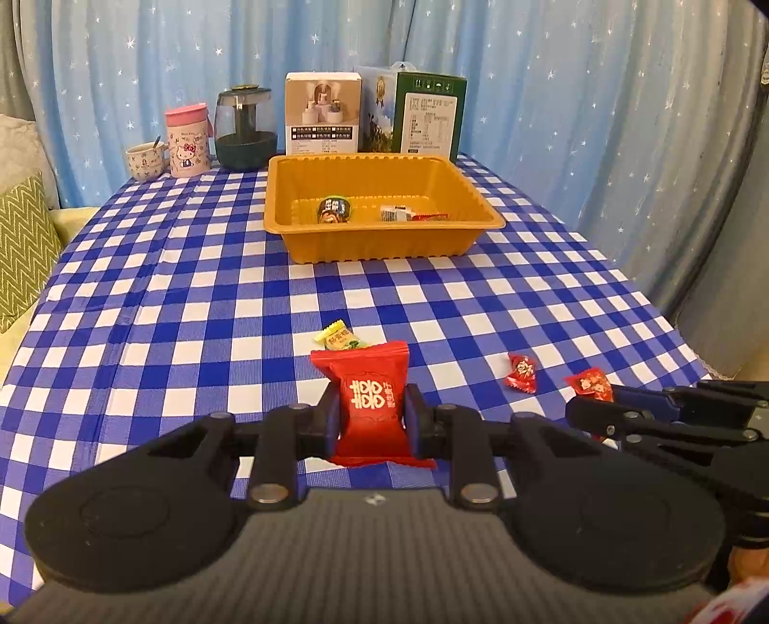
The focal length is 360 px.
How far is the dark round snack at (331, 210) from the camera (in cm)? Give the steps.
Actual span: about 4.4 cm
Endpoints: (317, 210), (350, 210)
Span in the image = 350 - 317 = 33 px
Distance from the camera = focal length * actual span / span in the image = 360 * 4.4 / 33 = 48.0 cm
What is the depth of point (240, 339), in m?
0.312
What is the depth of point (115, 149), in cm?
87.2
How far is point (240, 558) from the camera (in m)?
0.042
